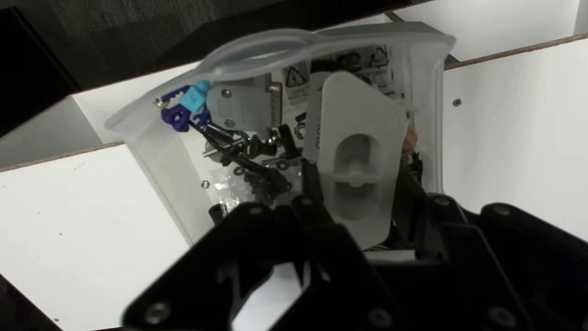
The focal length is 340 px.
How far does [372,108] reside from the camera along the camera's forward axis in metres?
0.148

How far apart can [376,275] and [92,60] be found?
1224 millimetres

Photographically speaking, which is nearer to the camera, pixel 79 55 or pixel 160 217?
pixel 160 217

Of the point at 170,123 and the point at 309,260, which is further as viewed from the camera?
the point at 170,123

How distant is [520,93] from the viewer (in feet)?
0.992

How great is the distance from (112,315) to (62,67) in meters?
0.903

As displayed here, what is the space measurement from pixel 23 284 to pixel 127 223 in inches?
8.54

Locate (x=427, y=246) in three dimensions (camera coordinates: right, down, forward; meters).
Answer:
(0.047, 0.028, 0.119)

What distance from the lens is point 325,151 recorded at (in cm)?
15.7

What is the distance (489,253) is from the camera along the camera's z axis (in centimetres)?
9.1

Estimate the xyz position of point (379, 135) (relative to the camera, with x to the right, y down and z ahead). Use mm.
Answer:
(38, -14, 151)

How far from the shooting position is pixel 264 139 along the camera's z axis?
19.3 centimetres

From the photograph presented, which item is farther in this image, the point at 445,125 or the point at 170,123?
the point at 445,125

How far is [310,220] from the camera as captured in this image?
11.2 cm

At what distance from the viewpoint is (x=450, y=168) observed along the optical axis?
13.61 inches

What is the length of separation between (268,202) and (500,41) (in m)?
0.550

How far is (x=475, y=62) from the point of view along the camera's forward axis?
0.960 feet

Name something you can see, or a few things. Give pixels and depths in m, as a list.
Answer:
- top drawer (438, 114): 0.150 m
